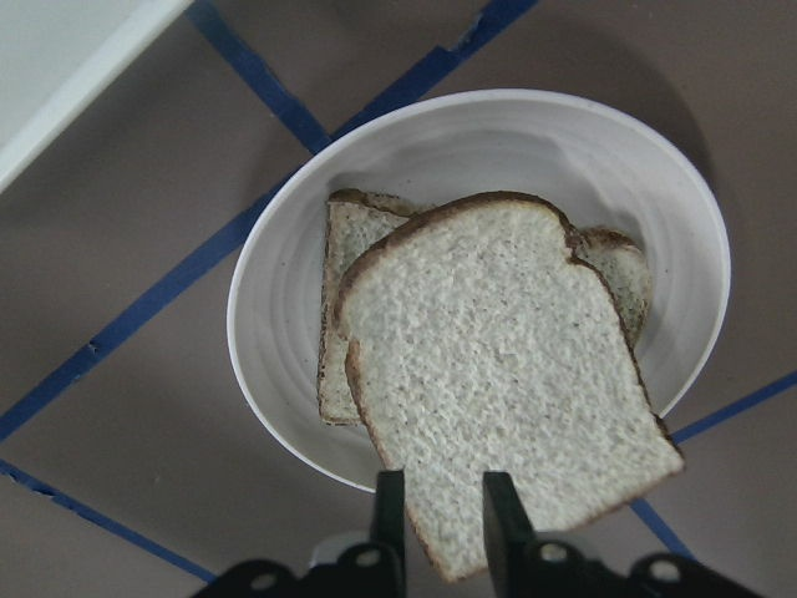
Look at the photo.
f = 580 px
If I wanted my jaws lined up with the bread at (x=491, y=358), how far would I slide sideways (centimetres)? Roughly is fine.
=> right: 2 cm
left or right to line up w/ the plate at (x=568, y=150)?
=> right
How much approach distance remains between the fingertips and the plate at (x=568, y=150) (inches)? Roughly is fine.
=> about 2 in
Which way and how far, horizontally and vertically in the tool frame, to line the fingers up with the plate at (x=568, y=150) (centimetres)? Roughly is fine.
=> right: 5 cm and up: 11 cm
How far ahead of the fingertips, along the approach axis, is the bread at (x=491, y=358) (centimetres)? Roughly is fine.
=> about 5 cm
